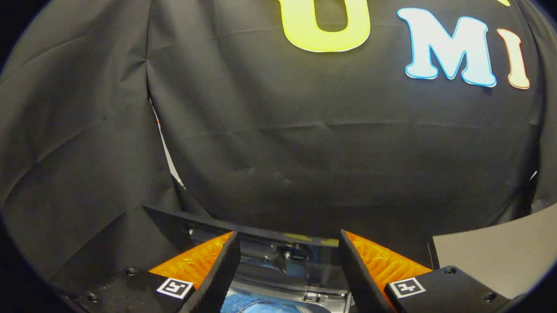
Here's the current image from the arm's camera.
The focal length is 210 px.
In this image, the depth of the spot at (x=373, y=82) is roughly 591 mm.
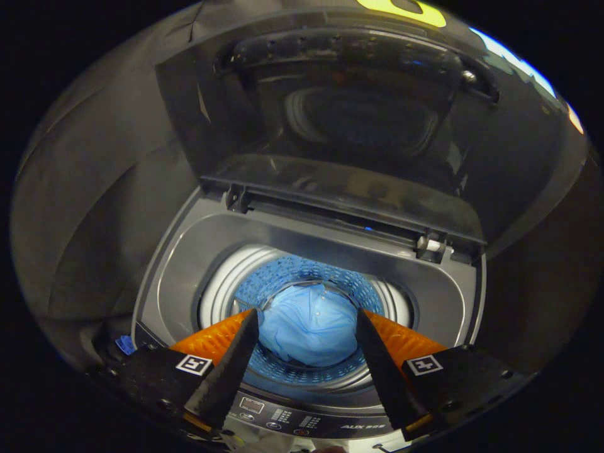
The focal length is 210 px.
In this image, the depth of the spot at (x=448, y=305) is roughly 164 mm.
